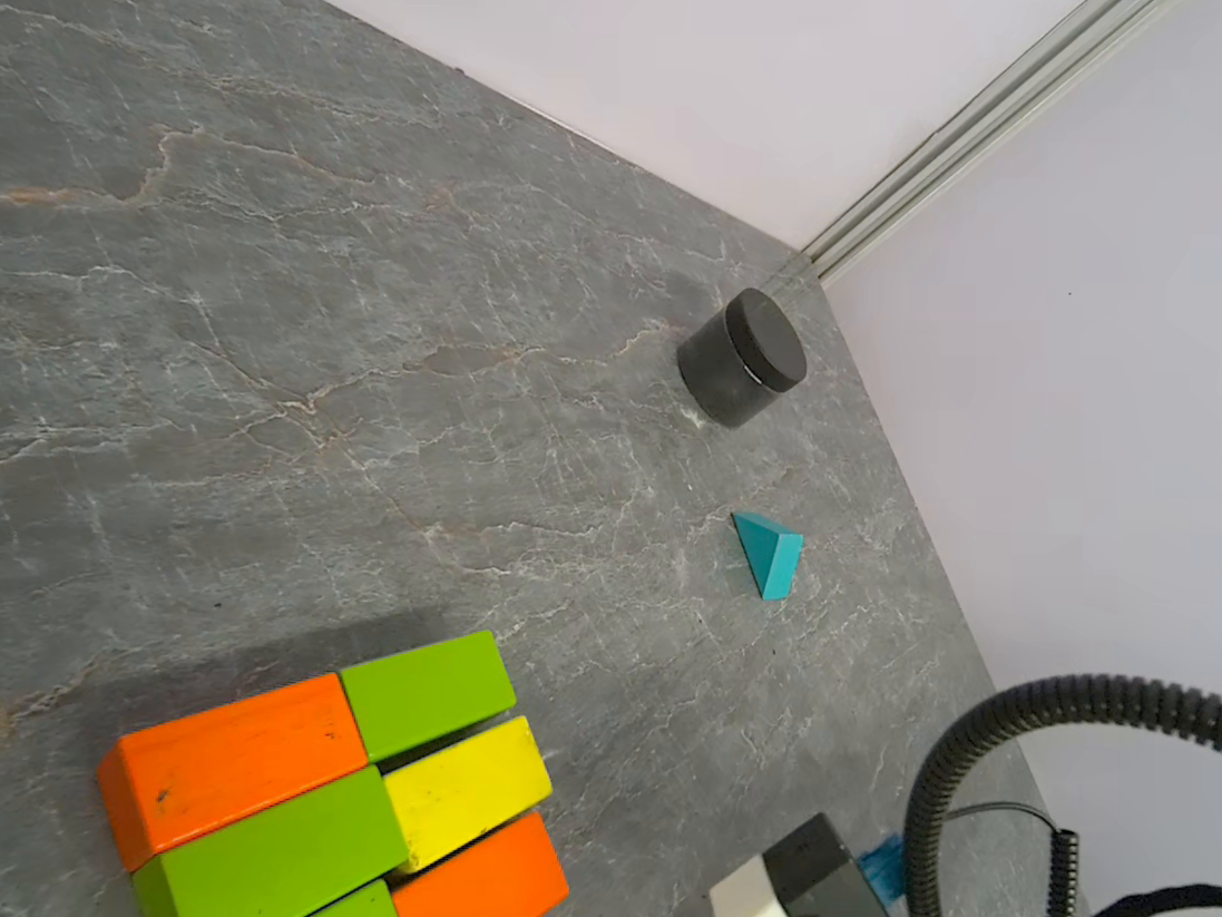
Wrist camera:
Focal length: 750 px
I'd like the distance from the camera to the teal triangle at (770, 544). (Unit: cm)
47.0
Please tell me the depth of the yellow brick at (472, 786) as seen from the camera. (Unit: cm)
25.4
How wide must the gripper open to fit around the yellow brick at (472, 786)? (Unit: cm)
2.9
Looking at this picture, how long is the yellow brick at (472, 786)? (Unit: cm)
5.4
